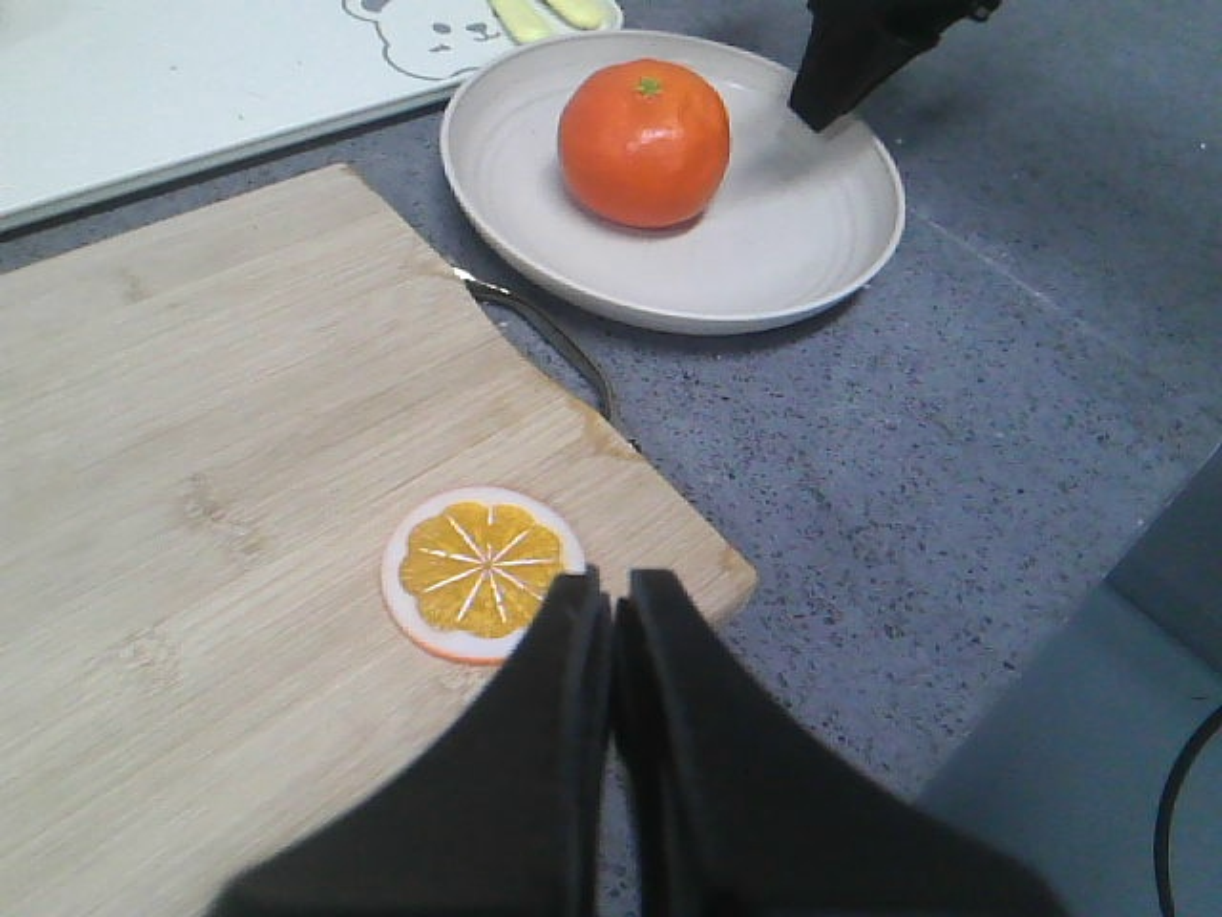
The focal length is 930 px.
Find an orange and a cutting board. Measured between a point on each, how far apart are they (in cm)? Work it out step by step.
Orange: pixel (644, 140), depth ≈ 36.6 cm
Cutting board: pixel (210, 497), depth ≈ 27.7 cm
Offset in the image plane ≈ 18.5 cm
Depth offset = 36.6 - 27.7 = 8.9 cm
Distance = √(offset in the image plane² + depth offset²) = √(18.5² + 8.9²) = 20.5 cm
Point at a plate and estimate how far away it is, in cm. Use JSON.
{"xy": [802, 237], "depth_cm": 41.8}
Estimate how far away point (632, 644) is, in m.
0.11
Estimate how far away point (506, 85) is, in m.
0.43
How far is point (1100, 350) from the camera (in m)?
0.40
